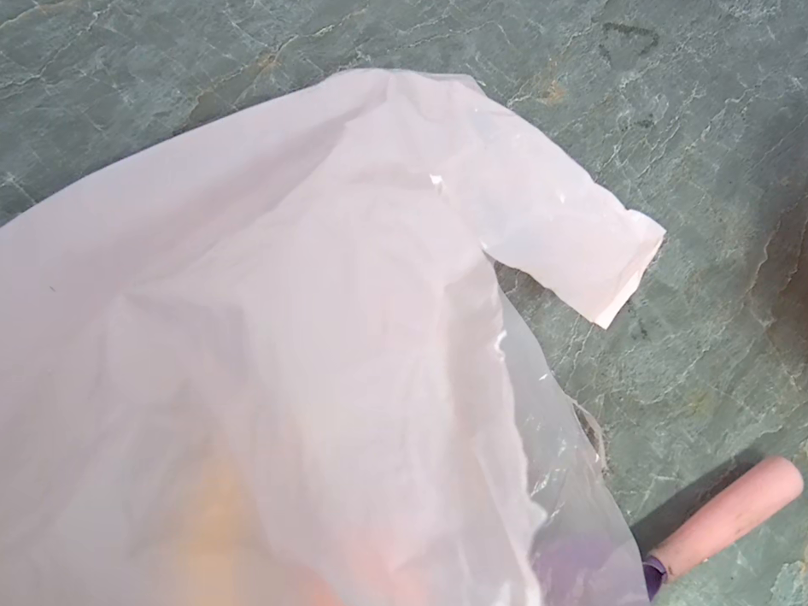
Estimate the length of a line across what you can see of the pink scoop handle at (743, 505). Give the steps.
Real size ≈ 9.1 cm
Edge pixels: (663, 565), (794, 467)
Size in the image = √((794 − 663)² + (565 − 467)²) = 164 px
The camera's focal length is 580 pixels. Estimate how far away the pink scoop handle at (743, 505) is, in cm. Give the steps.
Depth = focal length × real size ÷ size in the image = 580 × 9.1 ÷ 164 = 32.2 cm
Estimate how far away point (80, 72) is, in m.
0.32
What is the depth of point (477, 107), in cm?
35.3
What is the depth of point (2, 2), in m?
0.32
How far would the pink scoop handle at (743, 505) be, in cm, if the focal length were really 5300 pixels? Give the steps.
Depth = focal length × real size ÷ size in the image = 5300 × 9.1 ÷ 164 = 294.1 cm
